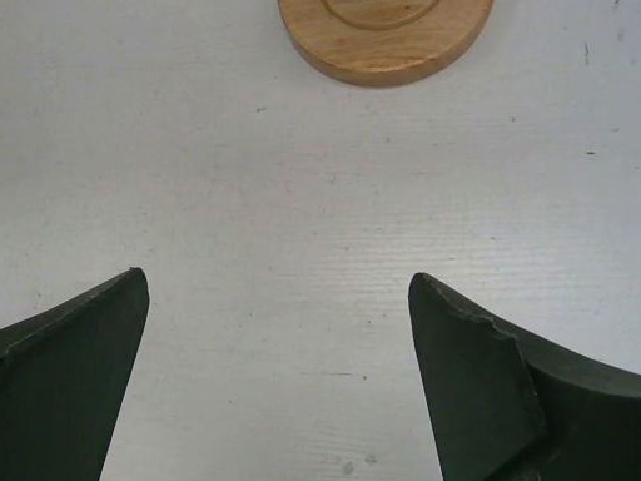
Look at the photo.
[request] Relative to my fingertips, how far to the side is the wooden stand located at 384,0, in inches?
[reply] Around 2.5 in right.
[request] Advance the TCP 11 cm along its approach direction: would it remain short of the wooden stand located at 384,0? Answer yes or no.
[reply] yes
